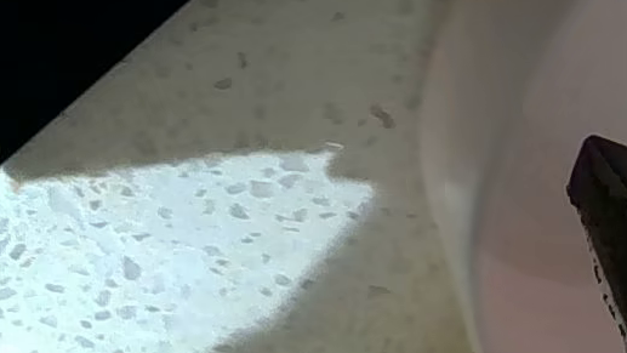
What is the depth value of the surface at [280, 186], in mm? ~158 millimetres
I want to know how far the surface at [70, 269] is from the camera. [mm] ~152 millimetres
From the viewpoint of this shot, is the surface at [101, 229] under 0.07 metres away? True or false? False
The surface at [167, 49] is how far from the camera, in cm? ~13.8 centimetres
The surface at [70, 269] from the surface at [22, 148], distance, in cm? ~2.8 centimetres
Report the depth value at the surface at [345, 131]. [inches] ~6.2 inches
